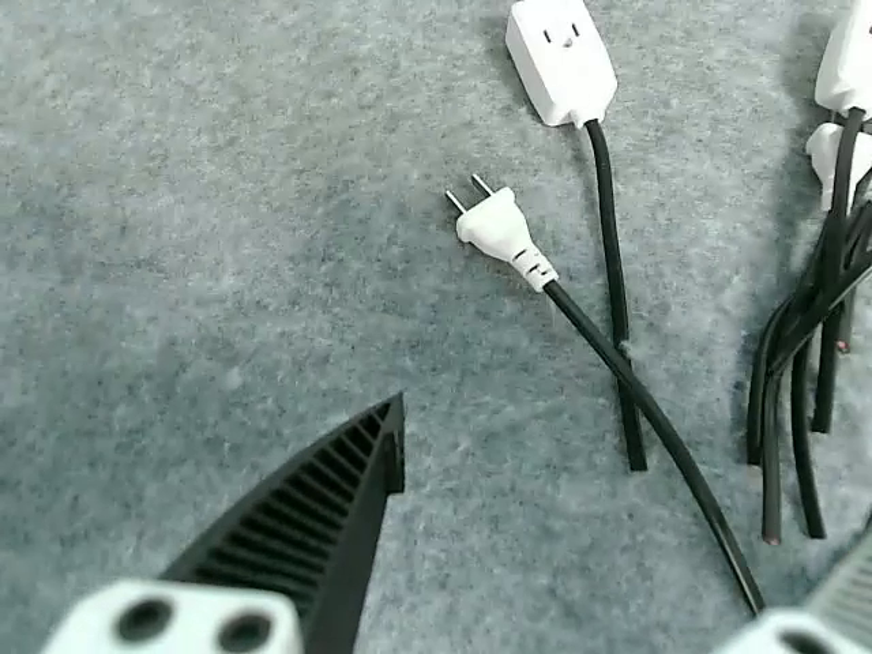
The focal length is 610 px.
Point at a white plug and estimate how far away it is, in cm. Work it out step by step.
Location: (559, 51)
Endpoints: (521, 76), (601, 42)
Apparent size = √((601 - 521)² + (76 - 42)²) = 87 px
Physical size ≈ 3.3 cm
Distance = focal length · physical size / apparent size = 610 · 3.3 / 87 = 23.1 cm
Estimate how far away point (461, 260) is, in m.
0.225
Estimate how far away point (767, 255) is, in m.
0.228
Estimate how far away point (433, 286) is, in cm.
22.1
